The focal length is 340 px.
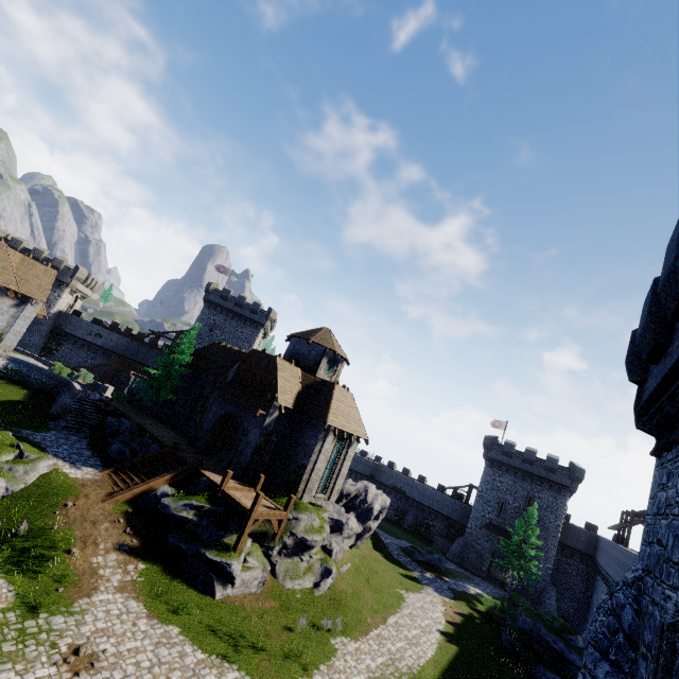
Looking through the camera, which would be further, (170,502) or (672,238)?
(170,502)

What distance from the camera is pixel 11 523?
15.5m

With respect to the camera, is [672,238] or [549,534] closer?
[672,238]

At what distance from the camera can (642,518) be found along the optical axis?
3212 centimetres

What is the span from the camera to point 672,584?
5.95 m

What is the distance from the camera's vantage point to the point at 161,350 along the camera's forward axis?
54.1m

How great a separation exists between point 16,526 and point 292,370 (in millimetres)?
17426

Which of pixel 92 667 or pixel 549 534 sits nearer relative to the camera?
pixel 92 667

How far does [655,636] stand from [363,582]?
75.7 feet

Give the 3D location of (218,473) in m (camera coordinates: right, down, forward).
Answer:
(-8.24, 9.10, 23.02)

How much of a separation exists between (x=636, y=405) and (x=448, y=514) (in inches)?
1862

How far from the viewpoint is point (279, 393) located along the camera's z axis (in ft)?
82.5

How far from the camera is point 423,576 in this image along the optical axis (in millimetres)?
33406

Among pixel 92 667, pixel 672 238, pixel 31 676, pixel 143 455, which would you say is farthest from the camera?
pixel 143 455

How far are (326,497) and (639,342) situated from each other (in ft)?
78.3

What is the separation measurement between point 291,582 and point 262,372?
45.5 ft

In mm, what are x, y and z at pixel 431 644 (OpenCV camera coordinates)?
(5841, 19415, 21609)

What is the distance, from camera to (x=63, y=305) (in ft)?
165

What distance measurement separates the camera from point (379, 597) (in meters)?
23.8

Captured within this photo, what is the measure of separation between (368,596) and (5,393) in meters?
31.8

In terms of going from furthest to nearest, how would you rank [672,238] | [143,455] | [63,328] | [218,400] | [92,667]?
[63,328], [218,400], [143,455], [92,667], [672,238]

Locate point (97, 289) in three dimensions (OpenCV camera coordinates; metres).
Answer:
(-42.02, -8.73, 58.84)

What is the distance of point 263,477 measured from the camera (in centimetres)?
2325
